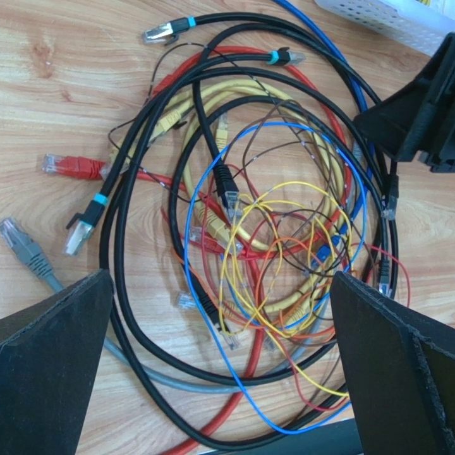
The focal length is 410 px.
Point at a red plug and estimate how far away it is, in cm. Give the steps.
Position in the image: (81, 168)
Edge pixels: (44, 161), (100, 171)
Apparent size = √((100 − 44)² + (171 − 161)²) = 57 px
True size ≈ 3.6 cm
Distance from the camera = focal length × true size ÷ apparent size = 410 × 3.6 ÷ 57 = 25.9 cm
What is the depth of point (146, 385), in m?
0.273
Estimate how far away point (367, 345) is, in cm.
11.1
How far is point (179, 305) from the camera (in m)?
0.302
